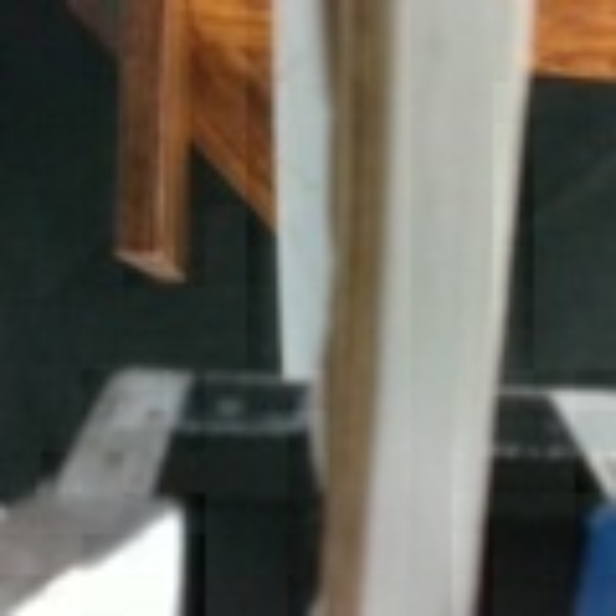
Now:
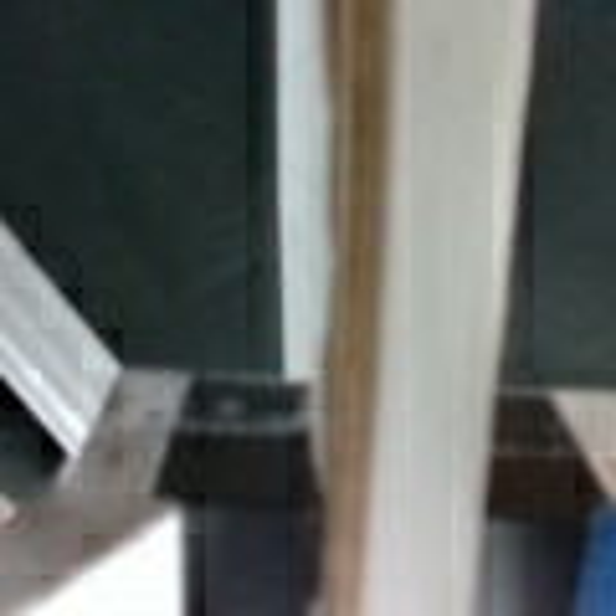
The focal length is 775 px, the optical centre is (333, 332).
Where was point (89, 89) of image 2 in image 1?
[33, 373]
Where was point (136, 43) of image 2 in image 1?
[76, 334]
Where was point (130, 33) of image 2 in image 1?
[71, 327]
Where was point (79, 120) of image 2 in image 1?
[23, 399]
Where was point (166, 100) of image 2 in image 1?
[104, 373]
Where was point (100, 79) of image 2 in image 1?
[43, 364]
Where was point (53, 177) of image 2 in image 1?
out of view
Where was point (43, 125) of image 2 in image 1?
out of view
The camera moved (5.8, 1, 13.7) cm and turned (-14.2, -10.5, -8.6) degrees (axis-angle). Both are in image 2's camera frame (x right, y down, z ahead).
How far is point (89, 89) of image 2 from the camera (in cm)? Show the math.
In image 1: (33, 373)
Lens distortion: small
With the camera's turn undone = (33, 373) rotated by (14.2, 10.5, 8.6) degrees = (194, 148)
Disparity in x = 194 - 89 = 105 px
Pixels from centre = 194 - 333 = -139 px
Depth = (focal length * move right - pixels from centre * move ahead) / disparity = (775 * 5.8 - (-139) * 13.7) / 105 = (4495 - (-1904.3)) / 105 = 6399.3 / 105 = 60.9 cm
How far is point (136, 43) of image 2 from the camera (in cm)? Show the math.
In image 1: (76, 334)
Lens distortion: small
With the camera's turn undone = (76, 334) rotated by (14.2, 10.5, 8.6) degrees = (237, 114)
Disparity in x = 237 - 136 = 101 px
Pixels from centre = 237 - 333 = -96 px
Depth = (focal length * move right - pixels from centre * move ahead) / disparity = (775 * 5.8 - (-96) * 13.7) / 101 = (4495 - (-1315.2)) / 101 = 5810.2 / 101 = 57.5 cm
